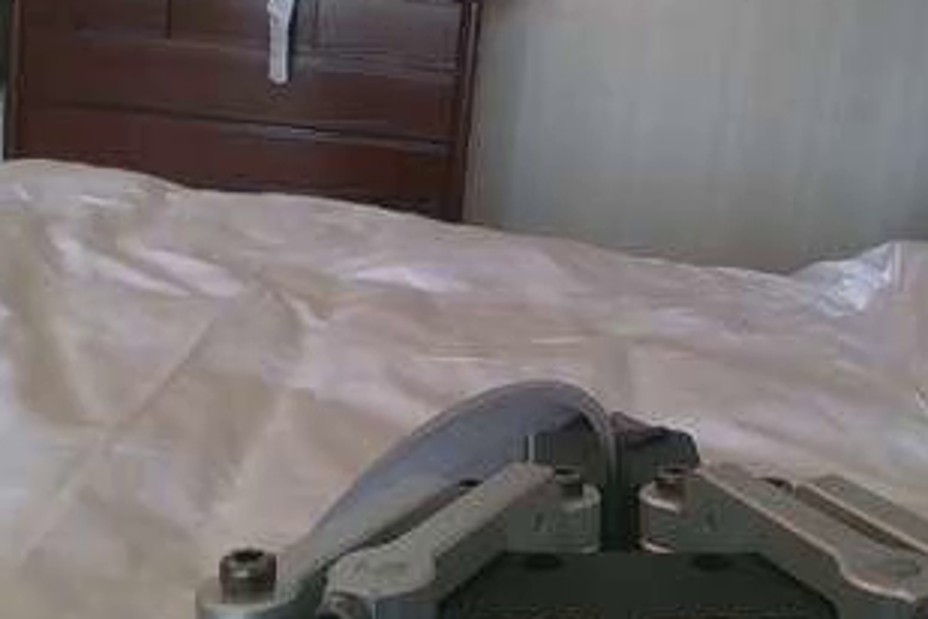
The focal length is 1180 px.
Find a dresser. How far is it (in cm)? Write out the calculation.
Location: (139, 49)
Endpoints: (14, 44), (470, 103)
Size in the image = sqrt((470 - 14)^2 + (103 - 44)^2) = 460 px
Real size ≈ 113.7 cm
Depth = focal length * real size / size in the image = 1180 * 113.7 / 460 = 291.7 cm
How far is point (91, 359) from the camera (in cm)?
91.4
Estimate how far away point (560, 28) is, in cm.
341.5
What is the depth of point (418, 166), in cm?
298.0
